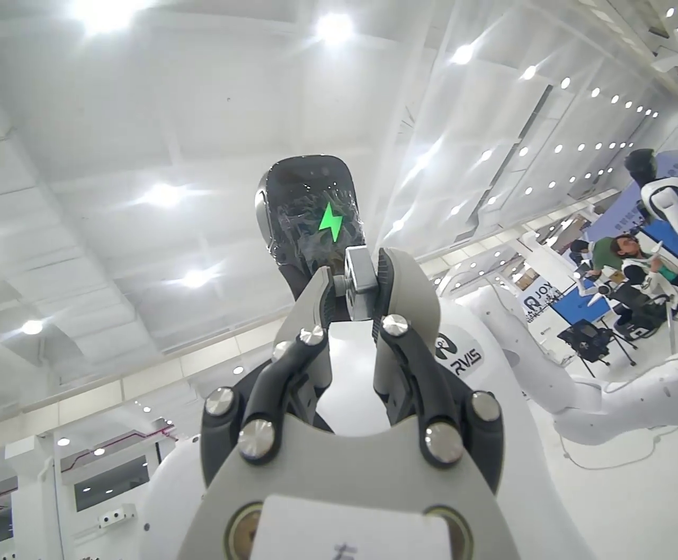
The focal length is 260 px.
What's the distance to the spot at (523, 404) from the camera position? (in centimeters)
29.8 centimeters.
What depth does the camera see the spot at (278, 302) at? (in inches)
189.7 inches.
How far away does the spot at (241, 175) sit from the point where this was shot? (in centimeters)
306.2 centimeters.
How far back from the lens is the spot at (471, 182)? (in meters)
5.097 meters.
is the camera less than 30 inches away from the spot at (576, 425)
Yes.
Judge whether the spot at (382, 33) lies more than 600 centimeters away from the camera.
No.
